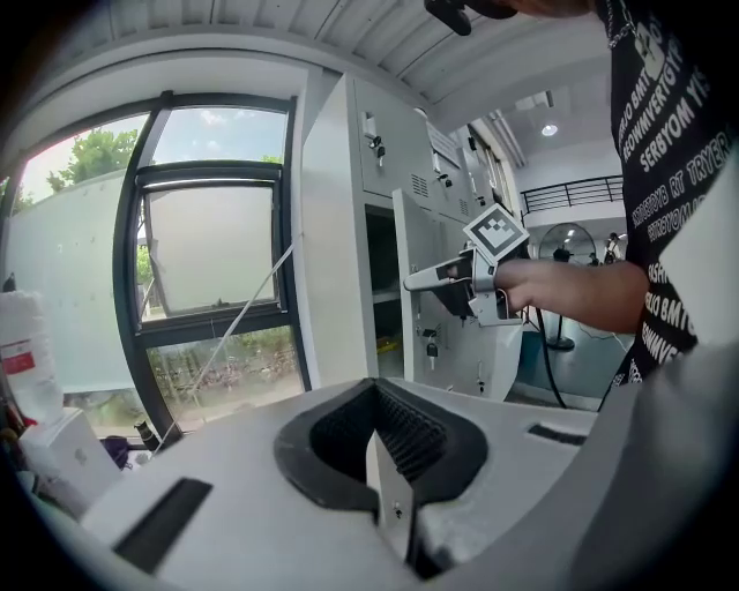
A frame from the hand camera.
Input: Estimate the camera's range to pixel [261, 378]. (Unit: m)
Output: 0.935 meters
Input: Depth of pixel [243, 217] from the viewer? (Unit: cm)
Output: 82.9 centimeters
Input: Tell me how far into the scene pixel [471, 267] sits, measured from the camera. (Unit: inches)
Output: 9.1 inches
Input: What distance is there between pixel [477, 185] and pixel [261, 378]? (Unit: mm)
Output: 1668 millimeters
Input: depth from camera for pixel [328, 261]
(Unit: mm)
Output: 474 millimeters
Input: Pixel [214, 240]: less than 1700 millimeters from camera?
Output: yep
